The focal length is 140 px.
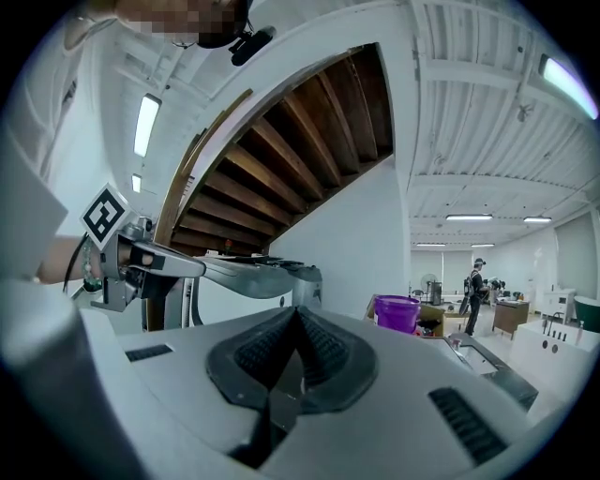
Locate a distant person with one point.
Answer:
[475, 284]

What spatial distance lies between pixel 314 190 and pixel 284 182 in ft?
1.172

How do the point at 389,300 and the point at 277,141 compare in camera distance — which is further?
the point at 277,141

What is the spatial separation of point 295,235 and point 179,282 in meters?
1.466

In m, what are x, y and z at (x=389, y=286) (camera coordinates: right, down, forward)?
(0.920, 0.507, 1.285)

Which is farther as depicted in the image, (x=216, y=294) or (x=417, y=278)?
(x=417, y=278)

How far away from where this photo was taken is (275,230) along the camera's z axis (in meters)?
2.032

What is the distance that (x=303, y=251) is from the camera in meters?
1.793

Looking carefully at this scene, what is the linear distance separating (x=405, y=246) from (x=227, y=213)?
6.401 ft

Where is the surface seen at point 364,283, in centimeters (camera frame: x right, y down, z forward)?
(67.9, 49.3, 140.2)

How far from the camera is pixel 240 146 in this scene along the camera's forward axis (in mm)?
965

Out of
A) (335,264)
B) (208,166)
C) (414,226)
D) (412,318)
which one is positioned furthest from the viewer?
(414,226)

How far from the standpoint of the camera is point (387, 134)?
124.4cm

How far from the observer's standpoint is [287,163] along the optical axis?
1.159m

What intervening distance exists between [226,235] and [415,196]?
3344mm

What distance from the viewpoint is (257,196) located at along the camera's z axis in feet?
4.686

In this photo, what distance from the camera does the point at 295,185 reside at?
1.503 meters

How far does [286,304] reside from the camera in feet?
2.328
